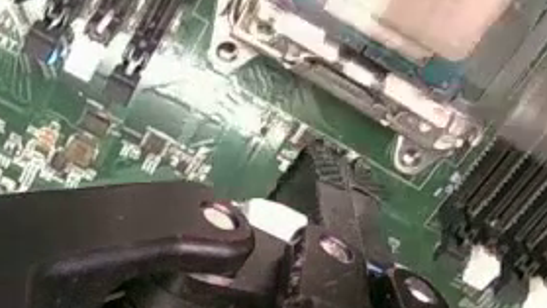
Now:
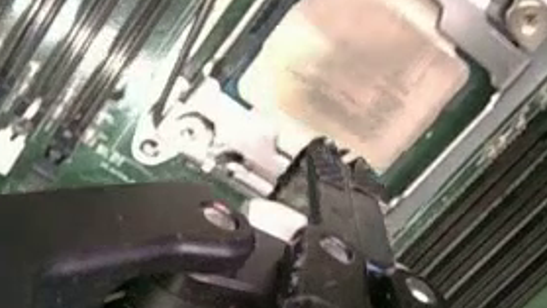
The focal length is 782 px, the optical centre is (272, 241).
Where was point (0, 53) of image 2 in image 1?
out of view
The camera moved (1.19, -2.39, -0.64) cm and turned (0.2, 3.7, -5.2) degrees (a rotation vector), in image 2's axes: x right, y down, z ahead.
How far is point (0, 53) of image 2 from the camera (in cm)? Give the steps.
Same point in image 1: out of view, so can't triangulate
Estimated depth ≈ 18.5 cm
